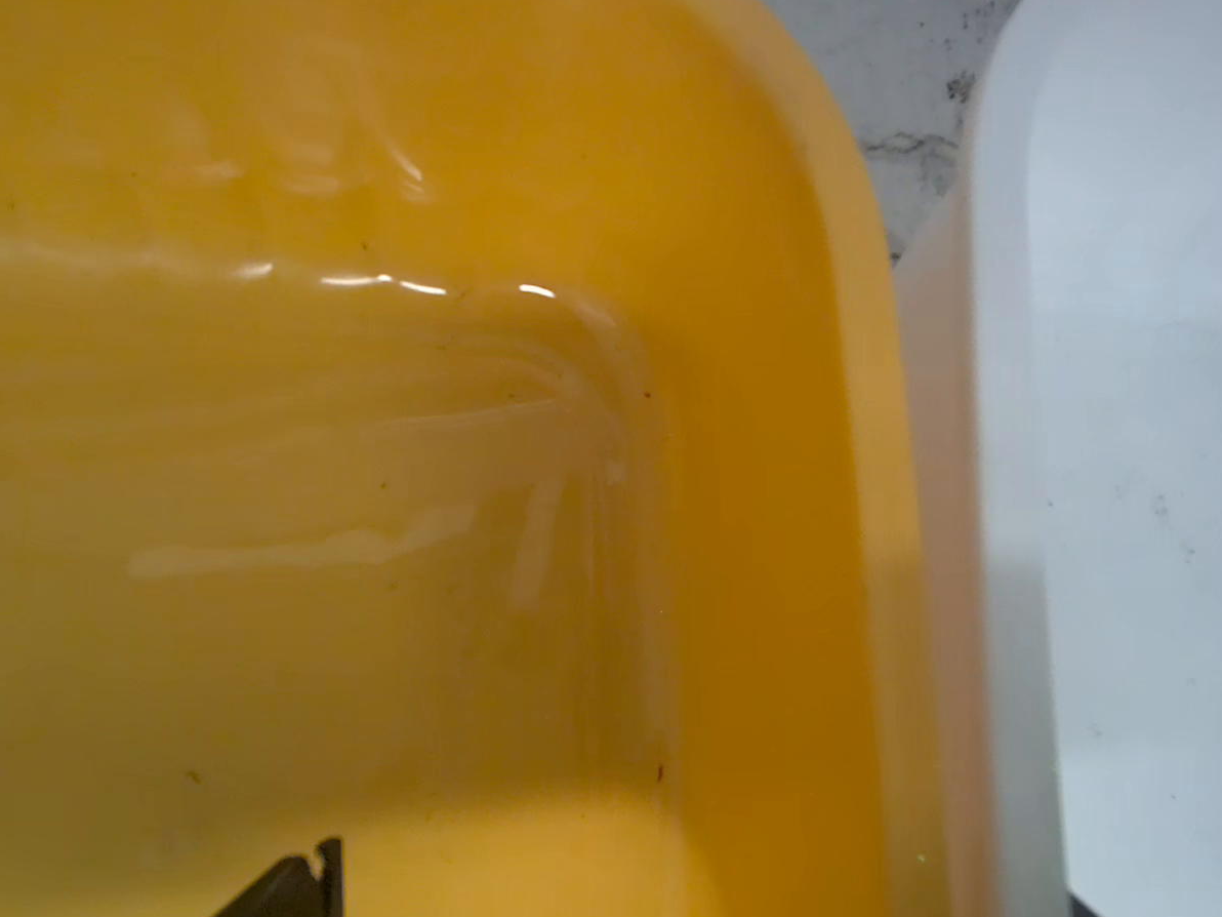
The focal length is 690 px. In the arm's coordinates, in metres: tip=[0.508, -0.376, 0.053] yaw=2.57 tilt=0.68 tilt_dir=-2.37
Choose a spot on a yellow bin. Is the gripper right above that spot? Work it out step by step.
Yellow bin: at (276, 427)
Where the gripper would land: (610, 819)
Gap right in the picture ≈ -0.065 m
Gap up in the picture ≈ 0.070 m
Picture right, in the arm's axes = (cos(yaw), sin(yaw)) = (cos(2.57), sin(2.57)) = (-0.841, 0.541)
Picture up, in the arm's axes = (-sin(yaw), cos(yaw)) = (-0.541, -0.841)
Move = gap right × picture right + gap up × picture up = -0.065 × (-0.841, 0.541) + 0.070 × (-0.541, -0.841) = (0.017, -0.094) m
Target = tip + move = (0.508, -0.376) + (0.017, -0.094) = (0.525, -0.470) m
Distance to move = √(0.017² + (-0.094)²) = 0.096 m
Lined up (within 0.02 m)? 0.096 ≥ 0.02, so no
